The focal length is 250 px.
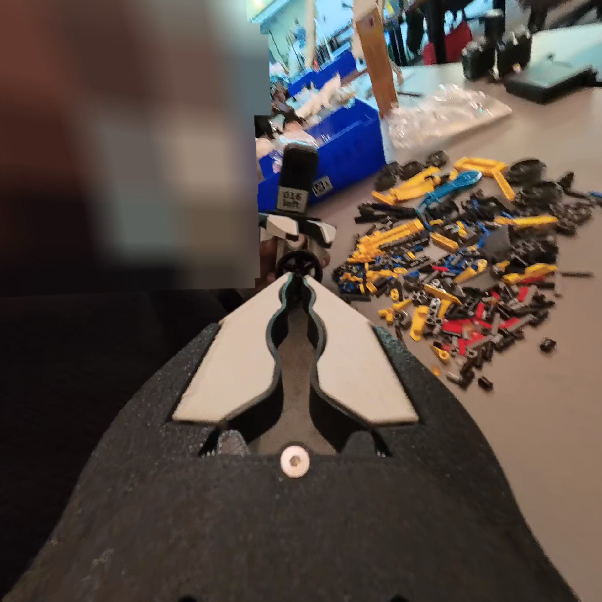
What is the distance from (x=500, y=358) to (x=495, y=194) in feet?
0.777

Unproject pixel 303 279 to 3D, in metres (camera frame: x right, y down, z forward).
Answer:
(0.002, -0.011, 0.127)

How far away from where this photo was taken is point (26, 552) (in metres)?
0.155

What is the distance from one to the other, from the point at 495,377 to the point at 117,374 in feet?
1.058

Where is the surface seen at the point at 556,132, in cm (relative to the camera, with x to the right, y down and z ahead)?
(34.9, -22.9, 34.4)

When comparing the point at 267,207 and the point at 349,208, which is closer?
the point at 349,208

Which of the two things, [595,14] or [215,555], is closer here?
[215,555]

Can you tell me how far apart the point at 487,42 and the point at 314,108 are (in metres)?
1.071

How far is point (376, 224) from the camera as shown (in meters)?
0.412

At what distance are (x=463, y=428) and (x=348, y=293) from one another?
0.903 ft

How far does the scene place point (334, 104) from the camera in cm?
126.2

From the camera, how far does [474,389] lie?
0.201 meters

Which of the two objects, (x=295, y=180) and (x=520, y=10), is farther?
(x=520, y=10)

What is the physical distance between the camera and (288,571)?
1.53 inches

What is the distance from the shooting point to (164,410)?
2.59 inches

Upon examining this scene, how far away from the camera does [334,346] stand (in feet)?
0.282

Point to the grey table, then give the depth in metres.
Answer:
[537,439], 0.166 metres

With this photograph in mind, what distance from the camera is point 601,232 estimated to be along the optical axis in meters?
0.231

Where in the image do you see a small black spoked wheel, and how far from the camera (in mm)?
(298, 263), 157 mm
